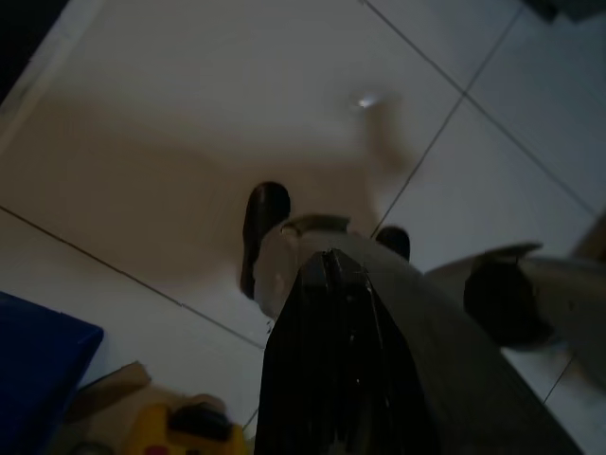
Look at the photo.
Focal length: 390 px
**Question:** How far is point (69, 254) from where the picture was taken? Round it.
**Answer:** roughly 59cm

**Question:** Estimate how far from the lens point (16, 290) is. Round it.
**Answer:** roughly 58cm

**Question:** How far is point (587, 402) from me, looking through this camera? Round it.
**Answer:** roughly 87cm

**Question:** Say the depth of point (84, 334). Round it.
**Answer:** roughly 61cm

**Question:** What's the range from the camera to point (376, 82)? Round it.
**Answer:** roughly 66cm

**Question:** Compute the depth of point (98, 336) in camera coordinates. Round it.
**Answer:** roughly 61cm

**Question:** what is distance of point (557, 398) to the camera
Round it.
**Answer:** roughly 85cm

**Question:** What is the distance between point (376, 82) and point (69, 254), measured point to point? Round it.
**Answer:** roughly 57cm

